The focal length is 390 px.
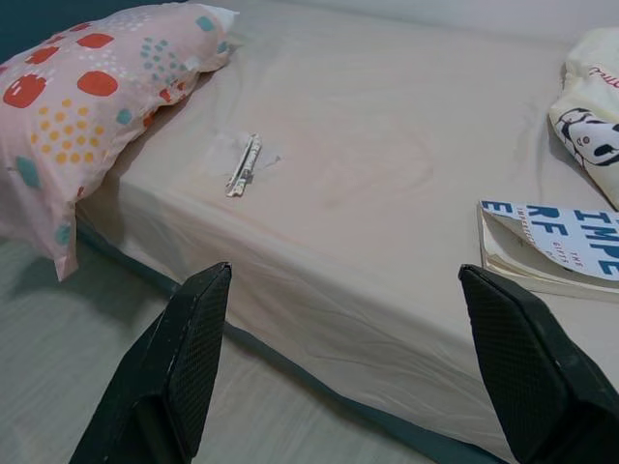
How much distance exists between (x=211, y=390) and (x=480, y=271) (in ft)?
0.24

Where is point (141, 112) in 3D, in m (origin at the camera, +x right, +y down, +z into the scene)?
(-0.305, -0.208, 0.715)

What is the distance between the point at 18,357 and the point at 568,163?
1233 mm

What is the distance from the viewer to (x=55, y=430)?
838 mm

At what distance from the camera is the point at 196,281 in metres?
0.10

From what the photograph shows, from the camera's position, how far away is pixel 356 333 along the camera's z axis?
1.693 feet

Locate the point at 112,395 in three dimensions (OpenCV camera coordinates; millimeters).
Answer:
(-33, 28, 66)

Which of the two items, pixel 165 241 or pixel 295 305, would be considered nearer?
pixel 295 305

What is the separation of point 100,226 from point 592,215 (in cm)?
87.9

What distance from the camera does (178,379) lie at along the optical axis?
0.234ft

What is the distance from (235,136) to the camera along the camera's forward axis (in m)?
0.74

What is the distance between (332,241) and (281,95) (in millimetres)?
429

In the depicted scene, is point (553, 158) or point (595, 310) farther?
point (553, 158)

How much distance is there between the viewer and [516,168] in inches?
24.48

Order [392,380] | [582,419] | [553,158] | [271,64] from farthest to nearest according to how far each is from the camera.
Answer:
1. [271,64]
2. [553,158]
3. [392,380]
4. [582,419]

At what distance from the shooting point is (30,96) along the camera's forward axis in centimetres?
62.0

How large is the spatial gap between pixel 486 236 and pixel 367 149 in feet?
0.87

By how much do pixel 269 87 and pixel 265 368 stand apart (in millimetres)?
625

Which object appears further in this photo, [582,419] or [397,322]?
[397,322]

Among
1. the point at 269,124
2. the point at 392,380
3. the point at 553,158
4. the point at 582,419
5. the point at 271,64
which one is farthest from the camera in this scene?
the point at 271,64

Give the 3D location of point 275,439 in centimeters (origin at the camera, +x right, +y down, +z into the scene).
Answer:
(-6.9, 42.3, 78.6)

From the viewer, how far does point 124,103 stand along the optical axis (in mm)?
679

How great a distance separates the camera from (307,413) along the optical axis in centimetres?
81.5
